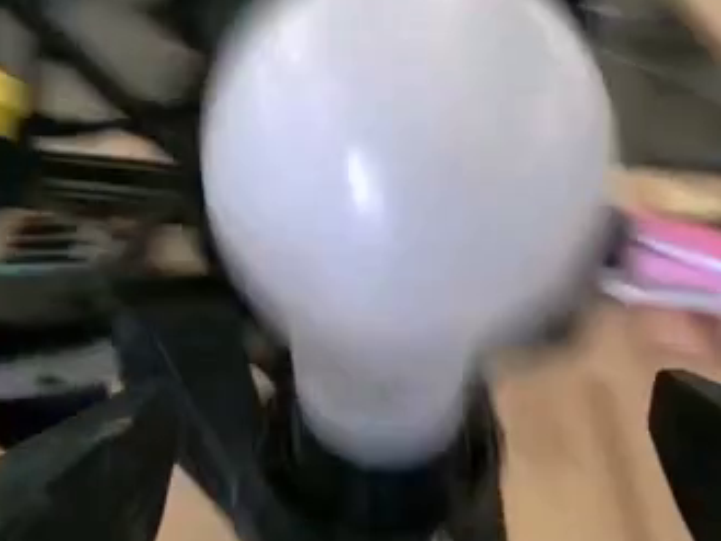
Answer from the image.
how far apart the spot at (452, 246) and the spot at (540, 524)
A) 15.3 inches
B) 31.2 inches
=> A) 15.3 inches
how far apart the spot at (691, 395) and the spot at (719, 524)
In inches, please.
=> 0.7 inches
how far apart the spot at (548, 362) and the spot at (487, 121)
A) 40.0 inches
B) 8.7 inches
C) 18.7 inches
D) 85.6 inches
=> C) 18.7 inches
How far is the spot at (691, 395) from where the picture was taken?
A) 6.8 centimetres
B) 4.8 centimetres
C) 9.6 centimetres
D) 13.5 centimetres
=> C) 9.6 centimetres
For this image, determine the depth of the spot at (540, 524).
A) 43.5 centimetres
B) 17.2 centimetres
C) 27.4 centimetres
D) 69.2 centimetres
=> A) 43.5 centimetres
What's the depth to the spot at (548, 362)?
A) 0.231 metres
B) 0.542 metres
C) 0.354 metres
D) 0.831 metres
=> B) 0.542 metres
